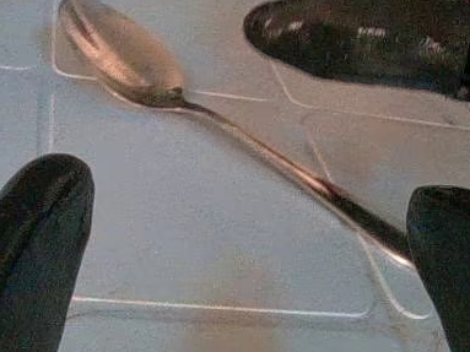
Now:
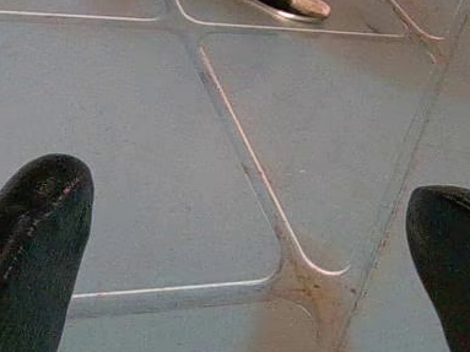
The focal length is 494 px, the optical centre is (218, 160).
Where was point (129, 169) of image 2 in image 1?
[252, 215]
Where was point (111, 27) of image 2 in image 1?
[233, 103]
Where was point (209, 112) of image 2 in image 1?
[313, 177]
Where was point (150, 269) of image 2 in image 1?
[271, 293]
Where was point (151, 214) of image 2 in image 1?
[270, 251]
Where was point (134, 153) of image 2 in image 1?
[255, 204]
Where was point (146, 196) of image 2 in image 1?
[266, 238]
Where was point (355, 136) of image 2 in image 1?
hidden
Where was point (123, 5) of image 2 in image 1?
[242, 86]
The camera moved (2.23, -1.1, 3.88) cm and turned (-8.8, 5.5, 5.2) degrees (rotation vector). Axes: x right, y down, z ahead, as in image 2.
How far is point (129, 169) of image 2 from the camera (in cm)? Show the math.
Match in image 1: (252, 215)
Lens distortion: small
Corrected for the turn = (252, 215) rotated by (8.8, -5.5, -5.2) degrees = (206, 138)
Parallax in x = 206 - 129 = 77 px
Pixels from centre = 206 - 218 = -12 px
Depth = (focal length * move right - pixels from centre * move ahead) / parallax = (494 * 2.23 - (-12) * 3.88) / 77 = (1101.62 - (-46.56)) / 77 = 1148.18 / 77 = 14.9 cm
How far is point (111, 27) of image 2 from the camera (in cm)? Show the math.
Match in image 1: (233, 103)
Lens distortion: small
Corrected for the turn = (233, 103) rotated by (8.8, -5.5, -5.2) degrees = (176, 25)
Parallax in x = 176 - 111 = 65 px
Pixels from centre = 176 - 218 = -42 px
Depth = (focal length * move right - pixels from centre * move ahead) / parallax = (494 * 2.23 - (-42) * 3.88) / 65 = (1101.62 - (-162.96)) / 65 = 1264.58 / 65 = 19.5 cm
